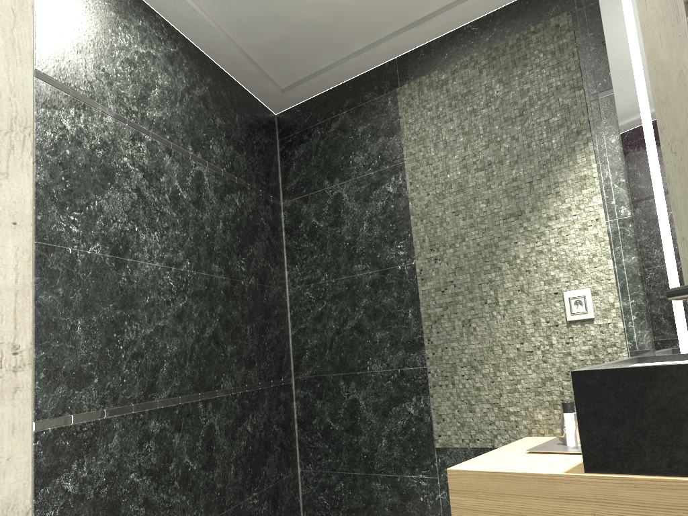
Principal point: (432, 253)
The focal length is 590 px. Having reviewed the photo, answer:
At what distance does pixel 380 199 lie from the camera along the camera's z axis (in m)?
3.30

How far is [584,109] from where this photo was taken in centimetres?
262

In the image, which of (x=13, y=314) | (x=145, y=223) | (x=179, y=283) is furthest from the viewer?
(x=179, y=283)

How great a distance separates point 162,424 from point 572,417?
1.63m

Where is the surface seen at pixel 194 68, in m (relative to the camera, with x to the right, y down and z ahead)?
(-1.19, -0.92, 2.93)

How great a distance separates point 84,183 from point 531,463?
187 centimetres

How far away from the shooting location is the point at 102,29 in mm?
2280

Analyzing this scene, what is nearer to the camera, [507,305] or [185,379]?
[185,379]

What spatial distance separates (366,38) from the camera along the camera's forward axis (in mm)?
3135

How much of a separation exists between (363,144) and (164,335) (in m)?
1.55

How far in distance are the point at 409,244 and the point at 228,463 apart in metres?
1.39

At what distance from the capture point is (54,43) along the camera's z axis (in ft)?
6.64

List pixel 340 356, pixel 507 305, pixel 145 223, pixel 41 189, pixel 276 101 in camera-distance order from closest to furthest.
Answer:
pixel 41 189 → pixel 145 223 → pixel 507 305 → pixel 340 356 → pixel 276 101

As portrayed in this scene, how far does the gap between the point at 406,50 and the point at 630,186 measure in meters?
1.51

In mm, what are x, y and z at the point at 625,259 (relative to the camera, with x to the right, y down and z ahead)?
(812, 23, 2470)

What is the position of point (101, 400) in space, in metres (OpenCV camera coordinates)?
(-1.14, 0.51, 2.03)

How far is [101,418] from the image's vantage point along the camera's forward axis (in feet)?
6.62

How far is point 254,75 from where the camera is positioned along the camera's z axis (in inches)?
132

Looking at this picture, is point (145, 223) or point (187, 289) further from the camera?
point (187, 289)

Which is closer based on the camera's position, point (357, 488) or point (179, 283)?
point (179, 283)

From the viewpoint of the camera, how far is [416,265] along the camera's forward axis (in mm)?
3117

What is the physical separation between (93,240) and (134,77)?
2.53ft

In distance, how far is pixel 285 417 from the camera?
345 centimetres
